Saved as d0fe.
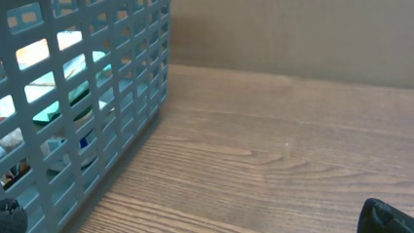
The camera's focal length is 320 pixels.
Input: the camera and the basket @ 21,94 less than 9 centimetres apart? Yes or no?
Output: No
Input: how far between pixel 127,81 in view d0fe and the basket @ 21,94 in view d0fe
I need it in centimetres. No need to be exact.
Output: Approx. 17 centimetres
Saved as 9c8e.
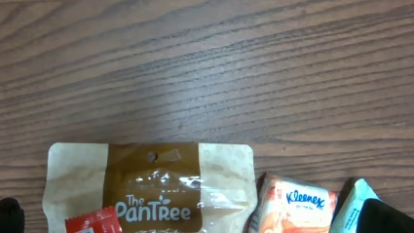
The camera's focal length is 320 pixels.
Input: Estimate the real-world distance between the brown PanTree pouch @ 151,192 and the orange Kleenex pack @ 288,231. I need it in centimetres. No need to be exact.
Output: Approx. 10 centimetres
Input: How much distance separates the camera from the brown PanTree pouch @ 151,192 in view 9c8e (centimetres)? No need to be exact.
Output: Approx. 23 centimetres
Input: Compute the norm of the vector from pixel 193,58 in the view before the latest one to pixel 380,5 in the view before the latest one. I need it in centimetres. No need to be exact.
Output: Approx. 35 centimetres
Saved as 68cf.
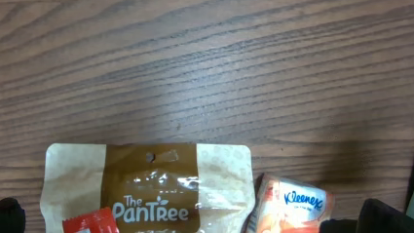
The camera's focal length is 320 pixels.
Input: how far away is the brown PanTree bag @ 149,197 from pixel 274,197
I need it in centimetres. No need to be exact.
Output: Approx. 9 centimetres
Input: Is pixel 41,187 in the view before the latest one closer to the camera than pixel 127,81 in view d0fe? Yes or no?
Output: Yes
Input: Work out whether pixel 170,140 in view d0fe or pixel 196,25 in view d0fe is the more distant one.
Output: Pixel 196,25 in view d0fe
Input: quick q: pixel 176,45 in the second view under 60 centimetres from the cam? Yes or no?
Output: Yes
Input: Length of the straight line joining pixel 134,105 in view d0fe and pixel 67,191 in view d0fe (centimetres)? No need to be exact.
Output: Approx. 13 centimetres
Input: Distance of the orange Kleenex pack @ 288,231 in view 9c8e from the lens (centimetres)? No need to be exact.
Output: Approx. 23 centimetres
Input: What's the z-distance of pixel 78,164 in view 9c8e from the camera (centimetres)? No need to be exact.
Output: Approx. 23 centimetres
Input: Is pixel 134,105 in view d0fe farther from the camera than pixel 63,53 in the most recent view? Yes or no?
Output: Yes
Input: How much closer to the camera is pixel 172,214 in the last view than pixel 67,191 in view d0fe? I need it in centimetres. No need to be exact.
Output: 5 centimetres
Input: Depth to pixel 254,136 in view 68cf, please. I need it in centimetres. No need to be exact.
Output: Approx. 26 centimetres
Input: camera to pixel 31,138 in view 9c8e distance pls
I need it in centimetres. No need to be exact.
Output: Approx. 23 centimetres
